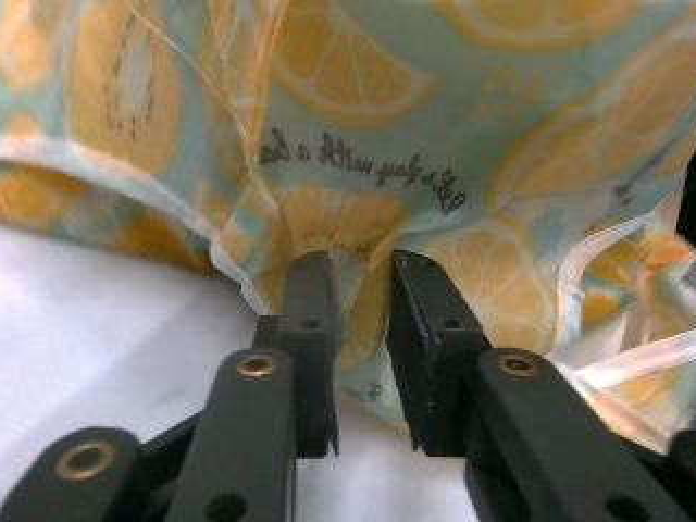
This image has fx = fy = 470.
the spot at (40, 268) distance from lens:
14 cm
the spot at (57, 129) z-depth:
13 cm
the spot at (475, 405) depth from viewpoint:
7 cm
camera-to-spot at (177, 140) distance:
12 cm
